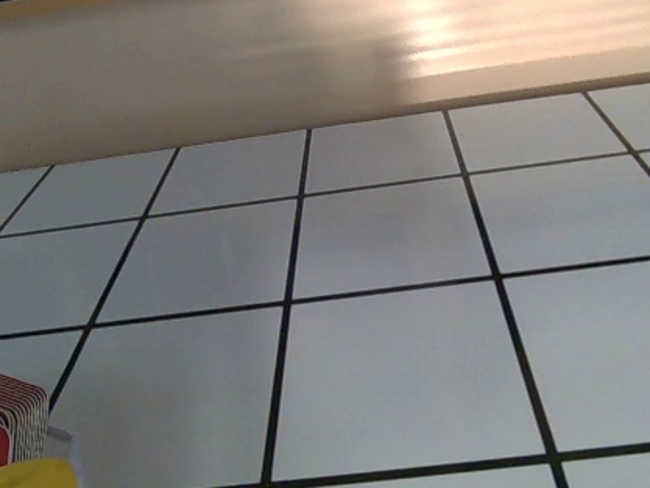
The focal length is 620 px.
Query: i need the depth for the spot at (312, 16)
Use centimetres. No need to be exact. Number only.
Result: 45
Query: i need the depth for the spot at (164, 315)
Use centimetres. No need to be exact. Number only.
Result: 31
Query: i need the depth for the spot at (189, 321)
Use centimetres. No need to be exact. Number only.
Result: 30
